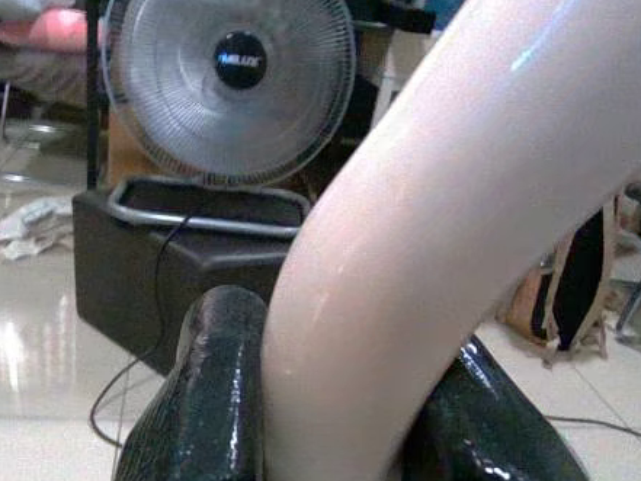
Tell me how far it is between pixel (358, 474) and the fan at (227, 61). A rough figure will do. 96cm.
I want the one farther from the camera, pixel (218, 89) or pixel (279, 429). Pixel (218, 89).
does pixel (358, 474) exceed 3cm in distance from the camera Yes.
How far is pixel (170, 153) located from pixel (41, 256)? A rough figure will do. 60cm.
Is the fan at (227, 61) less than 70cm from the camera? No.
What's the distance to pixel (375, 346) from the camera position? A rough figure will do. 6cm.
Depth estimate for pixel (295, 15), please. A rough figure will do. 99cm.
